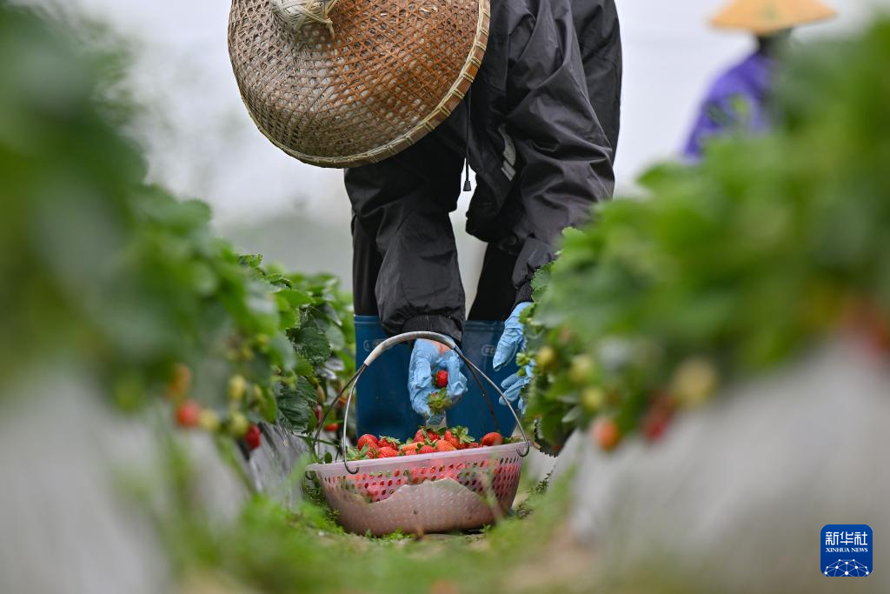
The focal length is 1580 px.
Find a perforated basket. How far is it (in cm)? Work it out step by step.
Location: (422, 478)
Edge pixels: (325, 492), (521, 462)
Size in the image = √((521 − 325)² + (492 − 462)²) = 198 px
Physical size ≈ 30.2 cm
Distance = focal length × physical size ÷ size in the image = 1580 × 30.2 ÷ 198 = 241.0 cm
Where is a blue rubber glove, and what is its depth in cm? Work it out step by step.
Location: (510, 355)
Edge pixels: (514, 308), (520, 412)
Size in the image = √((520 − 514)² + (412 − 308)²) = 104 px
Physical size ≈ 18.1 cm
Distance = focal length × physical size ÷ size in the image = 1580 × 18.1 ÷ 104 = 275.0 cm
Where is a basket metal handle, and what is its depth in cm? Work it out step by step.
Location: (409, 338)
Edge pixels: (353, 379), (498, 386)
Size in the image = √((498 − 353)² + (386 − 379)²) = 145 px
Physical size ≈ 23.8 cm
Distance = focal length × physical size ÷ size in the image = 1580 × 23.8 ÷ 145 = 259.3 cm
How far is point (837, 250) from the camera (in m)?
1.672
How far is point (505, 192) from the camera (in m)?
2.849
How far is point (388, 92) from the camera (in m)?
2.545
